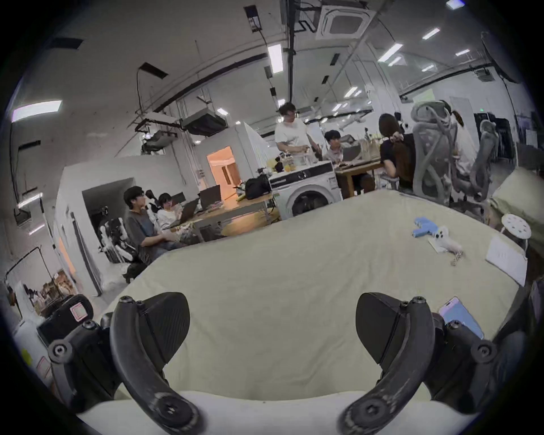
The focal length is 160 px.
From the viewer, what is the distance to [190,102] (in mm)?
5096

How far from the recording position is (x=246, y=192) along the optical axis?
1415mm

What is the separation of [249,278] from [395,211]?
2.517 ft

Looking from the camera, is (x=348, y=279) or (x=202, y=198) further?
(x=202, y=198)

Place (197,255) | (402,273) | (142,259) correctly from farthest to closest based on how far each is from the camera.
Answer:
(142,259), (197,255), (402,273)

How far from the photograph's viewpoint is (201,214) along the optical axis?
4.710ft

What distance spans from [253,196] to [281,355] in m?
1.23

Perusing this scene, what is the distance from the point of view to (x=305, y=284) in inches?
18.45

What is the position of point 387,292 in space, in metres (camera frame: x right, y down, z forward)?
(0.297, 0.190, 0.315)

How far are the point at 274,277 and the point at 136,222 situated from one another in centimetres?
164.1

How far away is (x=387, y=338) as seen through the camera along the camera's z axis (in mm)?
54

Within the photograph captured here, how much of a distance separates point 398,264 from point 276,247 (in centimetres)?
54.2

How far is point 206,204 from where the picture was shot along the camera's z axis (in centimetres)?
156.7

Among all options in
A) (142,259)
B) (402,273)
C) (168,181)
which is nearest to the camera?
(402,273)

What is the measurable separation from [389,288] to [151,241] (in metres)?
1.90

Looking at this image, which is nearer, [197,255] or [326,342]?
[326,342]

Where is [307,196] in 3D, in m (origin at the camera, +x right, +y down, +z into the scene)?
(0.324, -0.189, 1.422)

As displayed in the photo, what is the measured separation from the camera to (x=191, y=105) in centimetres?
523.4

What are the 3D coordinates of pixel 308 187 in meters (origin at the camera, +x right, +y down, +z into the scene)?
(0.325, -0.265, 1.372)

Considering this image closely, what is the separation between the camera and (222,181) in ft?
20.95

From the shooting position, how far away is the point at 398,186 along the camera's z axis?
947mm

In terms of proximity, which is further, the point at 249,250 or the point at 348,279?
the point at 249,250

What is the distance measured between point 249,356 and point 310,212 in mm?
957
